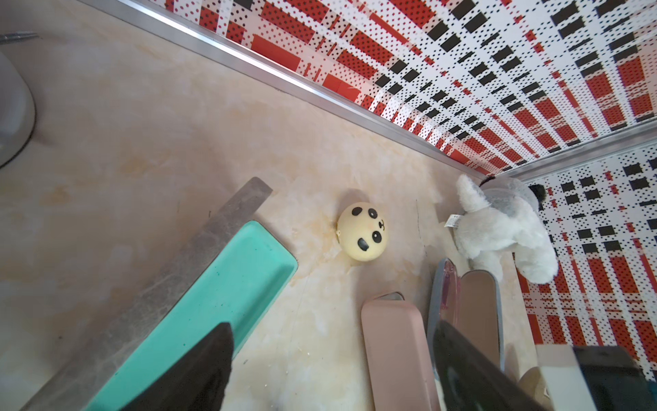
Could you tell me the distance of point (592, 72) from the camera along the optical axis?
1.186ft

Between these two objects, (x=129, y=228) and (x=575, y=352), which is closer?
(x=575, y=352)

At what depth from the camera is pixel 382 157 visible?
15.03 inches

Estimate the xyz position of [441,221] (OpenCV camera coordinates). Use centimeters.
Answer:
(20.4, 3.2, 42.9)

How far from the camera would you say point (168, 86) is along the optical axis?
0.223 metres

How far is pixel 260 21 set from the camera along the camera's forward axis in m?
0.291

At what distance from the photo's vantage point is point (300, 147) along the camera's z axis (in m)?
0.293

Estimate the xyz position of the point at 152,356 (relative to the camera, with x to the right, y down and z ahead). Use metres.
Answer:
(-0.129, 0.103, 0.165)

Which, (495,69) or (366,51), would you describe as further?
(495,69)

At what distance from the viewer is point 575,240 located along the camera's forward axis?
54.4 centimetres

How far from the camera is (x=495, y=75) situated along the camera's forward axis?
375 millimetres

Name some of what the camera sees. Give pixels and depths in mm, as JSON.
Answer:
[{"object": "teal case", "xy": [220, 295], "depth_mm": 199}]

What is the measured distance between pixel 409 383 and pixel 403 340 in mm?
35

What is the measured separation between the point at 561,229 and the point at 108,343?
31.86 inches

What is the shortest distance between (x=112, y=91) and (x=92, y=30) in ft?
0.181

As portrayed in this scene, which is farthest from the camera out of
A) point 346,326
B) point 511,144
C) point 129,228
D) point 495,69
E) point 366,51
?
point 511,144

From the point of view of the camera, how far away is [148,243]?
0.603 feet

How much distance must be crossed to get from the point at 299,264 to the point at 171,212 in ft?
0.421
